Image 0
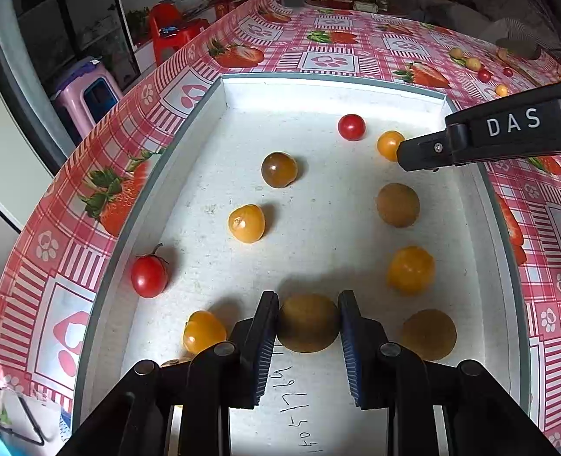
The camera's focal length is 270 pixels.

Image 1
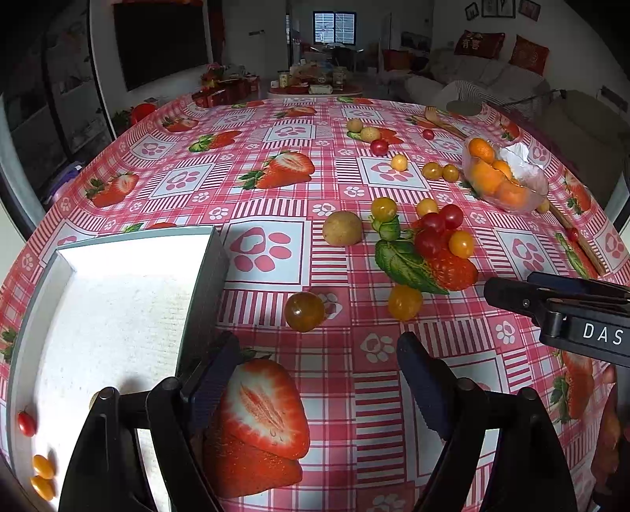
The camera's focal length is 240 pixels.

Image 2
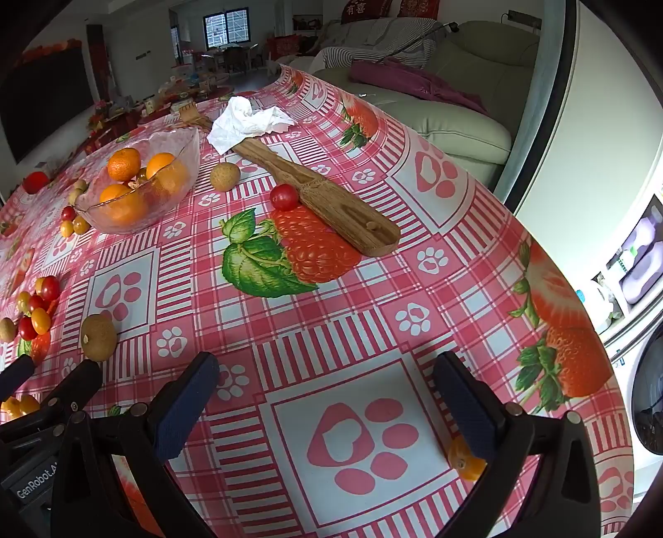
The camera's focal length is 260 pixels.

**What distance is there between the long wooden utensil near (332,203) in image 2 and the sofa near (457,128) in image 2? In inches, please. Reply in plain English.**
It's about 20.6 inches.

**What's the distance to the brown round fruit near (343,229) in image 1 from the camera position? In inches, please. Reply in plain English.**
Its depth is about 6.3 inches.

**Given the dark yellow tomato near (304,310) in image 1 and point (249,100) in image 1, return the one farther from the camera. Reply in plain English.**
That's point (249,100) in image 1.

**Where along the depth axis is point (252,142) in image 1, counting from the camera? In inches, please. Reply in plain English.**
12.1 inches from the camera.

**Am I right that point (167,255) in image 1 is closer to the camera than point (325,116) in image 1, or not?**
Yes

